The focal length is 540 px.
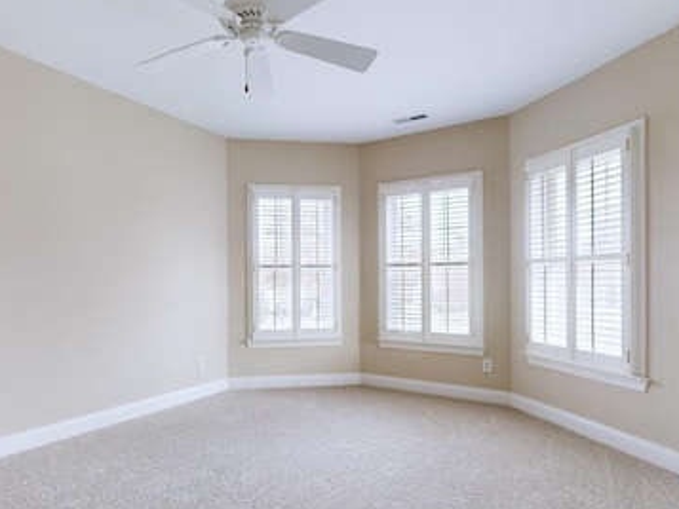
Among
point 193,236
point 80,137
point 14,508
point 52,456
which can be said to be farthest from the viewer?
point 193,236

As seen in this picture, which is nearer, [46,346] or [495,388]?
[46,346]

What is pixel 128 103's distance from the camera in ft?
14.5

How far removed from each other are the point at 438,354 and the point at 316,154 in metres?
2.42

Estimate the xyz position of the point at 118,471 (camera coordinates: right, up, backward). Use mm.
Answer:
(-1348, -1330, -3085)

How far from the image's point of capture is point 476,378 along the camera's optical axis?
5241 millimetres

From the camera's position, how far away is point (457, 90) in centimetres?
444

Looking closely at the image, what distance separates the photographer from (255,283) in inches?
219

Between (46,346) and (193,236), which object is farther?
(193,236)

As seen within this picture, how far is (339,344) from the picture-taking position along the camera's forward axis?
580 centimetres

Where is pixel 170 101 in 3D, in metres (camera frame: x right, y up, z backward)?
(-1.45, 1.29, -4.49)

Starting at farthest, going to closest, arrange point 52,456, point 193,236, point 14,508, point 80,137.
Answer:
point 193,236
point 80,137
point 52,456
point 14,508

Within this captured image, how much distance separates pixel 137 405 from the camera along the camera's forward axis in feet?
14.3

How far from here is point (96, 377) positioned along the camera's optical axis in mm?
3979

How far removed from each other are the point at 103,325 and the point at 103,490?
1585 millimetres

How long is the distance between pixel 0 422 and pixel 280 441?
1.90 m

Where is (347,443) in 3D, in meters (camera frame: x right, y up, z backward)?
(0.04, -1.36, -3.83)

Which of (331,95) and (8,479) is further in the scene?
(331,95)

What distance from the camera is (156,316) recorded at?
4.62 m

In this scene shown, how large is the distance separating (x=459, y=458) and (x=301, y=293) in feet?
8.49

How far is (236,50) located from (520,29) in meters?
1.73

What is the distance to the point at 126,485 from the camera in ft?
9.50

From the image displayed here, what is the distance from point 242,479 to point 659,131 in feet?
10.9
